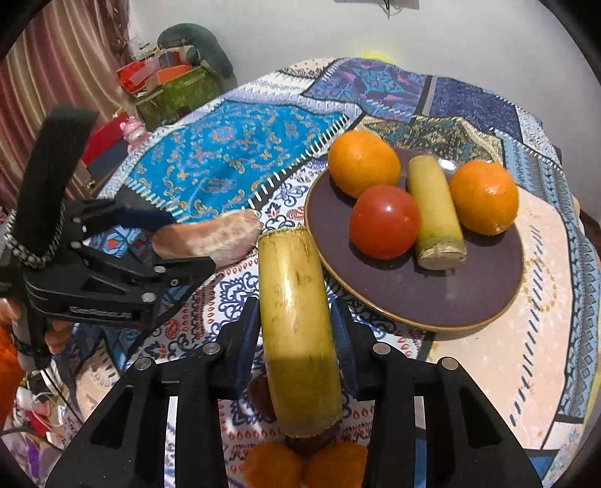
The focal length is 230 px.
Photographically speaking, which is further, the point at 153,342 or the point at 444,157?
the point at 444,157

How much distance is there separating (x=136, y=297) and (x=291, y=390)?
90 mm

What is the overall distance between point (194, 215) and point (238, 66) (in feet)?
4.802

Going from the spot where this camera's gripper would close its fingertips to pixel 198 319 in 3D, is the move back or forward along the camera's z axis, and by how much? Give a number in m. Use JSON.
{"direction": "forward", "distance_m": 0.027}

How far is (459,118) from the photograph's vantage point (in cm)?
25.2

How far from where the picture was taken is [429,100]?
31.8 cm

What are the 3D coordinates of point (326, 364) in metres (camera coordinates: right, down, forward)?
(0.015, 0.054, 0.099)

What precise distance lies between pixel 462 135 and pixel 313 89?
26.7 centimetres

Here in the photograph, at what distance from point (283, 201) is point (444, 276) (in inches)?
5.75

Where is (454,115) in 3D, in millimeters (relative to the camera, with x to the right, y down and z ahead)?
(264, -220, 266)

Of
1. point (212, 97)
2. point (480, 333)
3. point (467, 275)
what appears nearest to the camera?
point (480, 333)

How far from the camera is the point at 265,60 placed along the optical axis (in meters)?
1.040

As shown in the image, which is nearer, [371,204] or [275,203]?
[371,204]

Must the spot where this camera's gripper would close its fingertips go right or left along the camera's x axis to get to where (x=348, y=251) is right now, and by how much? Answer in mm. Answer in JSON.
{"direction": "right", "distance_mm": 38}

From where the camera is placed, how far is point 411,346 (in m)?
0.122

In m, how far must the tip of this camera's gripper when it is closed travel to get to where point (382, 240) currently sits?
0.067

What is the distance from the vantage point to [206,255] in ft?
0.553

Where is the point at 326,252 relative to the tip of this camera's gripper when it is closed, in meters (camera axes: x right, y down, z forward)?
(0.021, -0.034, 0.023)

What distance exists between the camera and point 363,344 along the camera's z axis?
0.080m

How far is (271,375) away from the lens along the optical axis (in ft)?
0.328

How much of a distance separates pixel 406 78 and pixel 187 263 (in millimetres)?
533

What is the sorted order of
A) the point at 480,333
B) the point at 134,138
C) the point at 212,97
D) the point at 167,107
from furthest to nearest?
the point at 212,97 > the point at 167,107 > the point at 134,138 > the point at 480,333

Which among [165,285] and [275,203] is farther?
[275,203]

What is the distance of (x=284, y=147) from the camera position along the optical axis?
0.268 m

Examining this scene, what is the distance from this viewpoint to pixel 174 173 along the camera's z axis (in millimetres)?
249

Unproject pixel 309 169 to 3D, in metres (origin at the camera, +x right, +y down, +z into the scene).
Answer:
(0.017, -0.082, 0.230)

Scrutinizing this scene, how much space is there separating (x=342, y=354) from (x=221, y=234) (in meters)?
0.129
